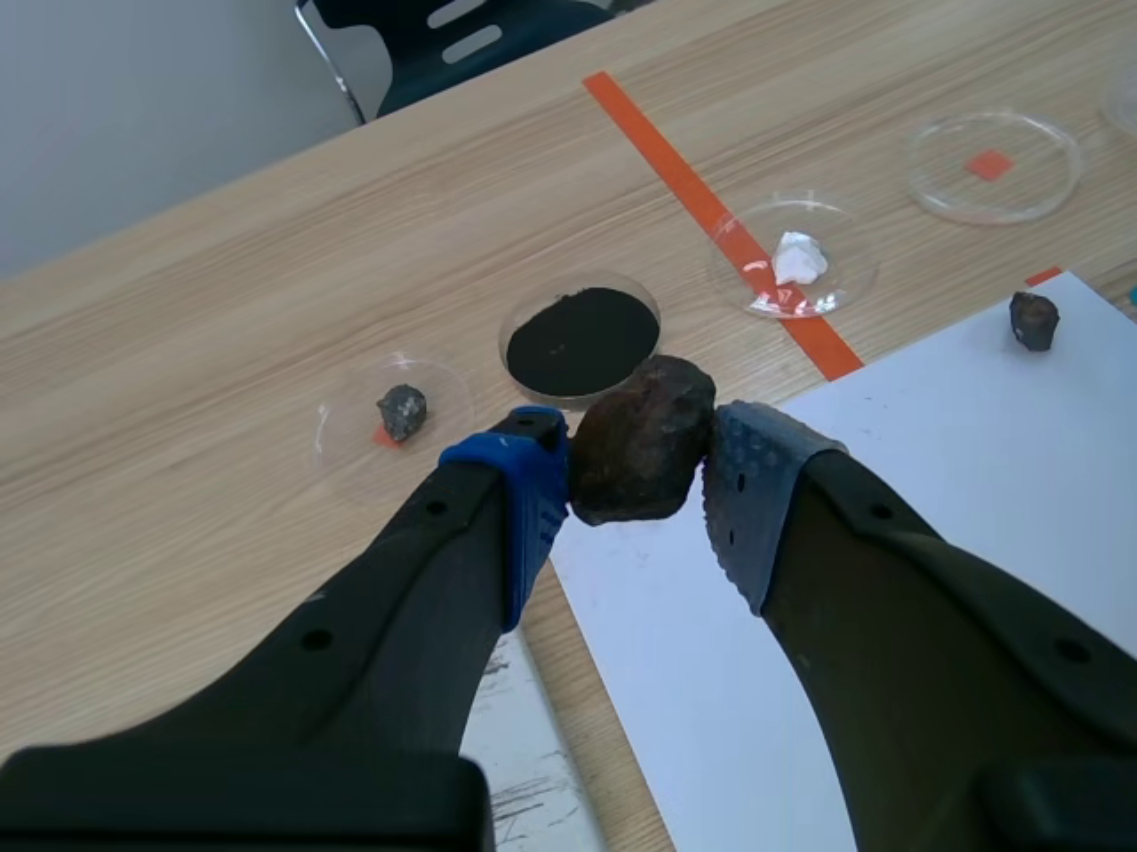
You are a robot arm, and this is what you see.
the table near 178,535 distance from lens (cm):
37.0
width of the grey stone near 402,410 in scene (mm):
27
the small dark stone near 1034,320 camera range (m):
0.317
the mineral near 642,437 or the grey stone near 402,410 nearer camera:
mineral
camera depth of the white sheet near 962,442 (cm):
31.2
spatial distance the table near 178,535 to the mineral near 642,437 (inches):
12.8
